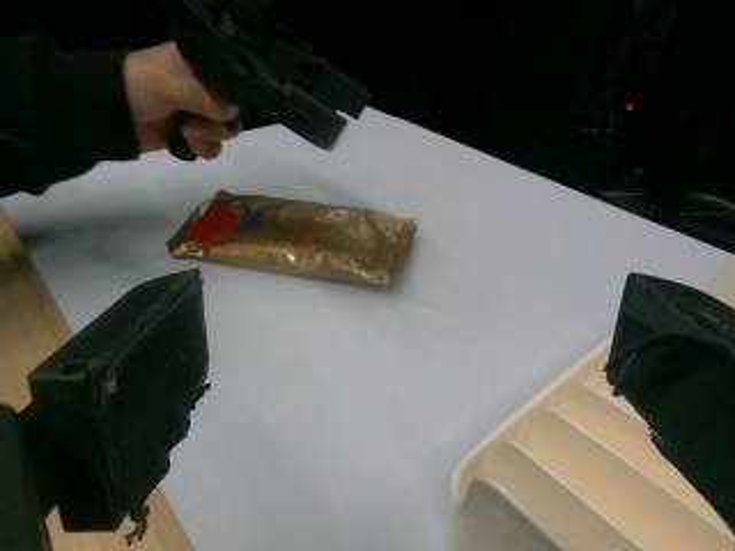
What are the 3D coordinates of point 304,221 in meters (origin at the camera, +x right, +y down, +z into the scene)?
(-0.053, -0.045, 0.419)

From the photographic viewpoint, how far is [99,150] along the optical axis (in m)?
0.36

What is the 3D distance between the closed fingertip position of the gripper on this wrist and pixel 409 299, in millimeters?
273

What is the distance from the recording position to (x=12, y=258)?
423mm

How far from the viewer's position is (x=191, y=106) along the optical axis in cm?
35.0

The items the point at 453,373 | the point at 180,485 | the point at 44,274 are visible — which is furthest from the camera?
the point at 44,274

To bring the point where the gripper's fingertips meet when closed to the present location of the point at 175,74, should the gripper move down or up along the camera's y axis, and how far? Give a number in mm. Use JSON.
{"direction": "up", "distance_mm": 145}

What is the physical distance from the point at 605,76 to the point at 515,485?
187.7 cm

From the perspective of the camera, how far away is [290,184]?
0.54 meters

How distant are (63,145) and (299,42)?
186 mm

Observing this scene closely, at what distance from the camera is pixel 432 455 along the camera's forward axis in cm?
27.3

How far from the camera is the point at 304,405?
29.6cm

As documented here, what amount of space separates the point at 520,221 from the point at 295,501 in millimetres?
353

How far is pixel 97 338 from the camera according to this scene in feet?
0.22

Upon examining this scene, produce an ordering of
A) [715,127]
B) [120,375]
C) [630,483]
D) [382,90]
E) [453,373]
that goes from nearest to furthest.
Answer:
[120,375]
[630,483]
[453,373]
[382,90]
[715,127]

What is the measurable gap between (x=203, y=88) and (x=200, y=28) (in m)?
0.04

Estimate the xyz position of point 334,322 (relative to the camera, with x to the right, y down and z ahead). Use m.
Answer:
(-0.024, 0.034, 0.358)

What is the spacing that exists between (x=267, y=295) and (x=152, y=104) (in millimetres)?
160

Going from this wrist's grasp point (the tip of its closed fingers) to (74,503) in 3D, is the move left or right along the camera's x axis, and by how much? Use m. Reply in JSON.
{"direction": "left", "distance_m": 0.046}

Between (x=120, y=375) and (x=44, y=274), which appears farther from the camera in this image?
(x=44, y=274)

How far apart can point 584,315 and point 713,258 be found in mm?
178

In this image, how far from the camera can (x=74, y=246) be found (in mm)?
421

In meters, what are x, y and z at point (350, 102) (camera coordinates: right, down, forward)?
(-0.013, -0.133, 0.383)

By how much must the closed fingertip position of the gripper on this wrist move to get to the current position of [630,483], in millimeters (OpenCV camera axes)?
(99, 77, 90)

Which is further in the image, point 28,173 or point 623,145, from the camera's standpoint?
point 623,145

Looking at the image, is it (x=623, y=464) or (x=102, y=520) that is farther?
(x=623, y=464)

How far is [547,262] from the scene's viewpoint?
1.432 feet
